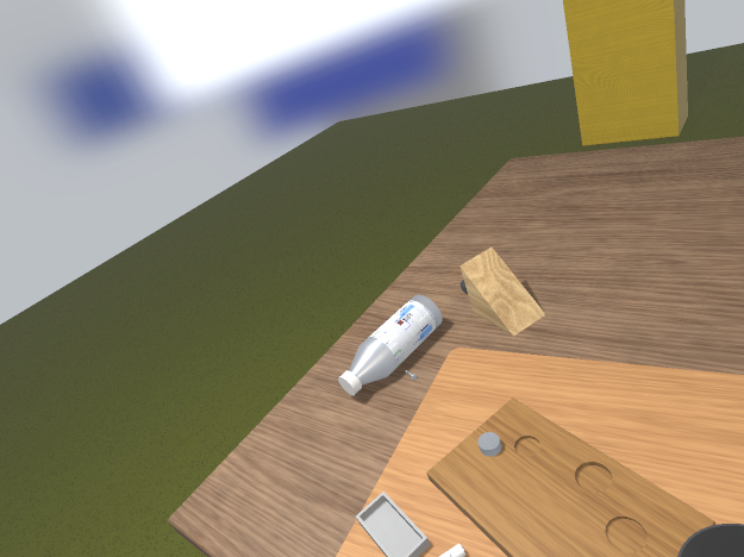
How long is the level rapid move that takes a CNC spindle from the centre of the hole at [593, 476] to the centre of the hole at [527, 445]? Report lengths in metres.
roughly 0.066 m

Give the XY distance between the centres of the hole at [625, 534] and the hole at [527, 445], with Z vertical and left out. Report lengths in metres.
roughly 0.113 m

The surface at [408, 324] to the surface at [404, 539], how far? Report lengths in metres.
roughly 0.274 m

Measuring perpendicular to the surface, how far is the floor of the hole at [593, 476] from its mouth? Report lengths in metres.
roughly 0.005 m

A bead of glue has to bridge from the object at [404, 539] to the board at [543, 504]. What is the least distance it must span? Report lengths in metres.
roughly 0.041 m

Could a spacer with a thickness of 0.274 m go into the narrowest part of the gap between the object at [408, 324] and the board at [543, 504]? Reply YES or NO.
NO

